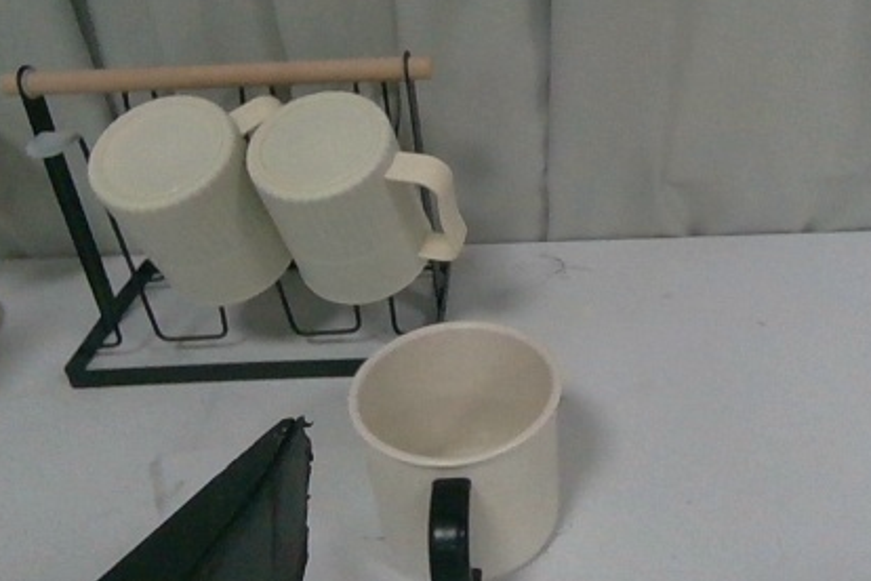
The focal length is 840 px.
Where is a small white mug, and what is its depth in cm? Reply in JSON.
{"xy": [335, 182], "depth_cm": 40.9}
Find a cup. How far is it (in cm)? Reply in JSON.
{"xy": [453, 405], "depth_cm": 43.6}
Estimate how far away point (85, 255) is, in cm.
51.9
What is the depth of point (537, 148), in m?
0.584
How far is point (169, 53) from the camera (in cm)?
51.7
